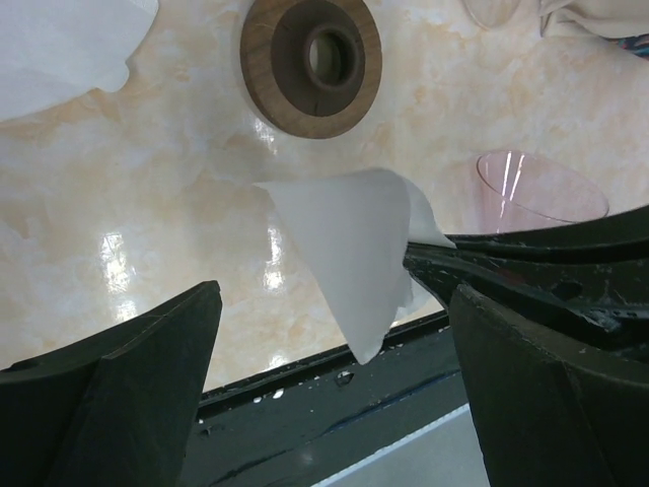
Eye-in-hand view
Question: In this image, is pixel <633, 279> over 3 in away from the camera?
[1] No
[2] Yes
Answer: 2

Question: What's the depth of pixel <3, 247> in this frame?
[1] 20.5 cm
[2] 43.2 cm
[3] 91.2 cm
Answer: 1

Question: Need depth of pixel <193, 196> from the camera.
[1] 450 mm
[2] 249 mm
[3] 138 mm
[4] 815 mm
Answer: 2

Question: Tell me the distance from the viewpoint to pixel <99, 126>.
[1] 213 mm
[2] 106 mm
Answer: 1

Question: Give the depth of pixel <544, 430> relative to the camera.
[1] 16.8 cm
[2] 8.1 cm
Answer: 2

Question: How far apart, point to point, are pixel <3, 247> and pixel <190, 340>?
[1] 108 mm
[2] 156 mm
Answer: 2

